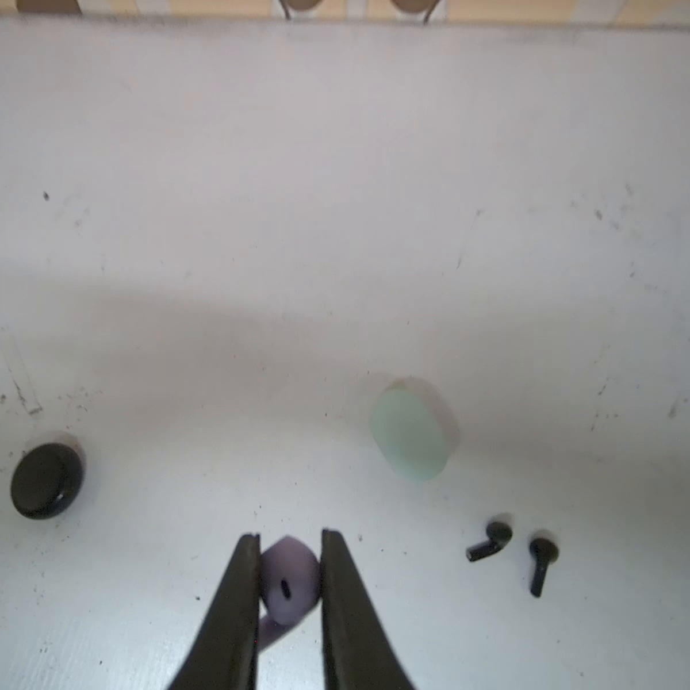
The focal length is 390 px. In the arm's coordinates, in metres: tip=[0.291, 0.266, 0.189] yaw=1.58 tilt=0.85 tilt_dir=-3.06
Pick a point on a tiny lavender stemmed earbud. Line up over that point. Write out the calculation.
Tiny lavender stemmed earbud: pixel (288, 582)
Spot straight below the gripper: (285, 555)
Error right in the image ≈ 0.002 m
Error up in the image ≈ -0.002 m
Image right, in the arm's axes = (cos(yaw), sin(yaw)) = (cos(1.58), sin(1.58)) = (-0.009, 1.000)
Image up, in the arm's axes = (-sin(yaw), cos(yaw)) = (-1.000, -0.009)
Move = error right × image right + error up × image up = 0.002 × (-0.009, 1.000) + (-0.002) × (-1.000, -0.009) = (0.002, 0.002) m
Goal = tip + move = (0.291, 0.266) + (0.002, 0.002) = (0.293, 0.268) m
Distance to move = √(0.002² + 0.002²) = 0.003 m
Lined up to begin with (within 0.02 m)? 0.003 < 0.02, so yes
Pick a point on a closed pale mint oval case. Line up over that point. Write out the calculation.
Closed pale mint oval case: pixel (411, 433)
Spot straight below the gripper: (285, 555)
Error right in the image ≈ 0.071 m
Error up in the image ≈ 0.050 m
Image right, in the arm's axes = (cos(yaw), sin(yaw)) = (cos(1.58), sin(1.58)) = (-0.009, 1.000)
Image up, in the arm's axes = (-sin(yaw), cos(yaw)) = (-1.000, -0.009)
Move = error right × image right + error up × image up = 0.071 × (-0.009, 1.000) + 0.050 × (-1.000, -0.009) = (-0.051, 0.071) m
Goal = tip + move = (0.291, 0.266) + (-0.051, 0.071) = (0.240, 0.337) m
Distance to move = √((-0.051)² + 0.071²) = 0.087 m
Lined up to begin with (within 0.02 m)? 0.087 ≥ 0.02, so no
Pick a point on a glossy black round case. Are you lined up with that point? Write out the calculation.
Glossy black round case: pixel (46, 480)
Spot straight below the gripper: (285, 555)
Error right in the image ≈ -0.184 m
Error up in the image ≈ 0.024 m
Image right, in the arm's axes = (cos(yaw), sin(yaw)) = (cos(1.58), sin(1.58)) = (-0.009, 1.000)
Image up, in the arm's axes = (-sin(yaw), cos(yaw)) = (-1.000, -0.009)
Move = error right × image right + error up × image up = -0.184 × (-0.009, 1.000) + 0.024 × (-1.000, -0.009) = (-0.022, -0.184) m
Goal = tip + move = (0.291, 0.266) + (-0.022, -0.184) = (0.269, 0.082) m
Distance to move = √((-0.022)² + (-0.184)²) = 0.185 m
Lined up (within 0.02 m)? 0.185 ≥ 0.02, so no
